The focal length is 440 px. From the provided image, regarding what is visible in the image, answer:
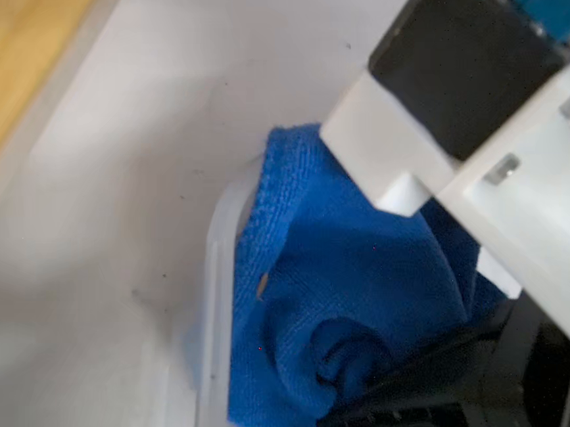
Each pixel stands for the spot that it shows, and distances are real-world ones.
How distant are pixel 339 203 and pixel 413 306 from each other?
4.1cm

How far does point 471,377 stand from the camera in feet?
0.35

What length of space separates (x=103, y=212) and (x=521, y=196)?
127 millimetres

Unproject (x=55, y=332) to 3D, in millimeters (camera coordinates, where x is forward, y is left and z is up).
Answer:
(135, 73, -36)

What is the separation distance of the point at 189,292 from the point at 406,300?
0.08 meters

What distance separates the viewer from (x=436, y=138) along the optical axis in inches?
3.88

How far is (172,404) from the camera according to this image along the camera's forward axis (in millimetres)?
148

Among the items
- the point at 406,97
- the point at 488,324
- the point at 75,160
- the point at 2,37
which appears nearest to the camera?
the point at 2,37

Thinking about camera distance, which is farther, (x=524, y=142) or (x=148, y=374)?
(x=148, y=374)

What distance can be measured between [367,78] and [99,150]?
4.01 inches

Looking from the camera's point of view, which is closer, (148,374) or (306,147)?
(306,147)

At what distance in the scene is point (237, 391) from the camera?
0.14 meters

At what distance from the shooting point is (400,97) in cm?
10.1

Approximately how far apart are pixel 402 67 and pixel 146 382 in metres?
0.12

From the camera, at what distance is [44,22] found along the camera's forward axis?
85 mm

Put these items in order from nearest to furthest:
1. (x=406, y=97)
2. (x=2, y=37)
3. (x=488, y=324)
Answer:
(x=2, y=37) < (x=406, y=97) < (x=488, y=324)

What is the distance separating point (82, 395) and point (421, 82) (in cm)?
12.8

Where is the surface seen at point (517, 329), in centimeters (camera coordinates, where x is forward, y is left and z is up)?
(11.8, -6.1, -2.9)

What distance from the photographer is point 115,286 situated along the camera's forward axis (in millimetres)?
149

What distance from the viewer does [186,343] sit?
156 millimetres

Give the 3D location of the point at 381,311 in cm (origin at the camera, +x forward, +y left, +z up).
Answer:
(13.7, -3.0, -2.9)

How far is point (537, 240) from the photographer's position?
93 millimetres

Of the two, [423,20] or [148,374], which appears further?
[148,374]
